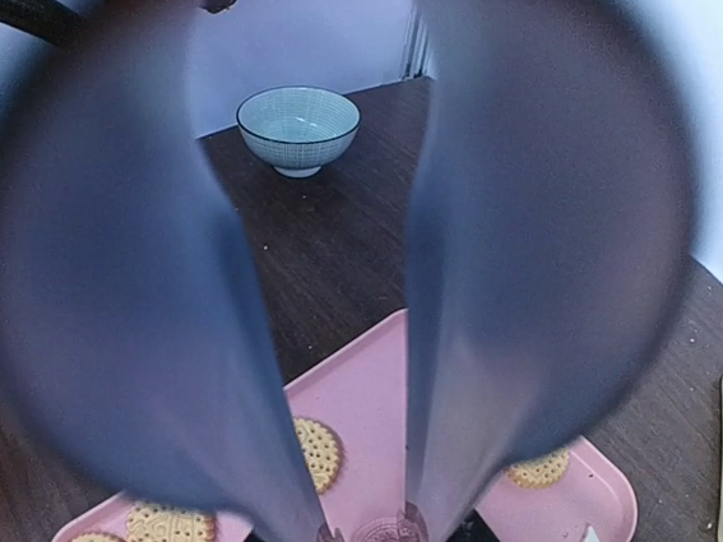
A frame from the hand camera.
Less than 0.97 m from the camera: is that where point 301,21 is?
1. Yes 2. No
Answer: 1
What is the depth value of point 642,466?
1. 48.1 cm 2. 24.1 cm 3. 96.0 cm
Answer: 2
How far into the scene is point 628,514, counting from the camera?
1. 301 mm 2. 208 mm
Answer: 2
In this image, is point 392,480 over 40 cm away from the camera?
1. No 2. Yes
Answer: 1
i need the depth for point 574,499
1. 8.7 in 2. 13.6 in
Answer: 1
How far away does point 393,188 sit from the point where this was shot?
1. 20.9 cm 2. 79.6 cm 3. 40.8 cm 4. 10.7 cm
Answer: 3
